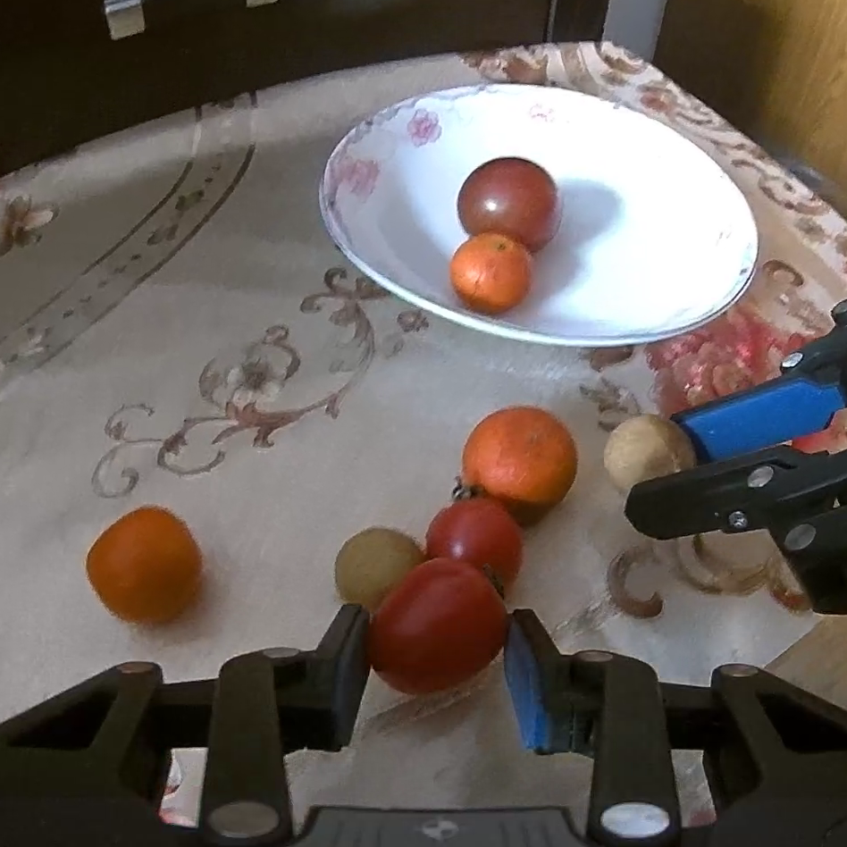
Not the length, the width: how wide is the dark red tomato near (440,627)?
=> 33 millimeters
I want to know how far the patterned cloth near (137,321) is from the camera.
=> 251 millimeters
